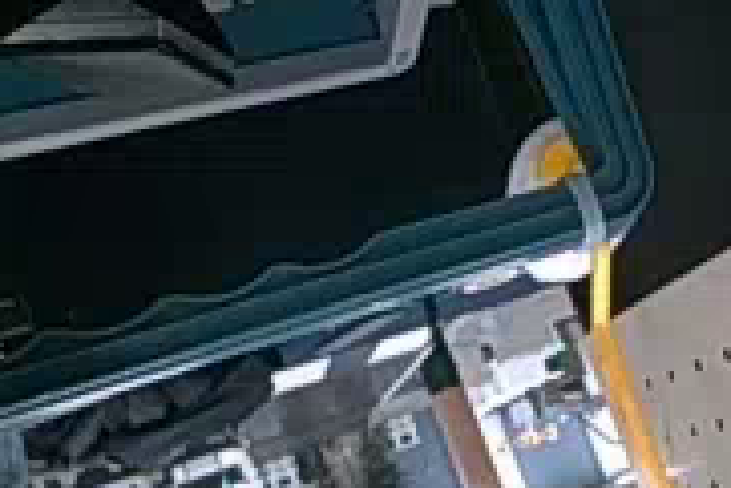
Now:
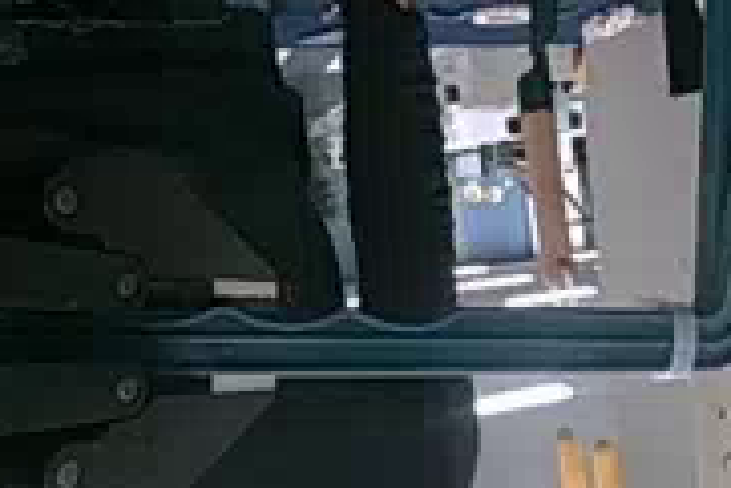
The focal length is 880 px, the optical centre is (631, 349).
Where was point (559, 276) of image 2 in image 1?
out of view
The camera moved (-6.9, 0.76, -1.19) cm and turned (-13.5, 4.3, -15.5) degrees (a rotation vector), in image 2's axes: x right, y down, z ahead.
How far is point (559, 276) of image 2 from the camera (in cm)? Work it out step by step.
Match in image 1: out of view, so can't triangulate
Depth ≈ 45.5 cm
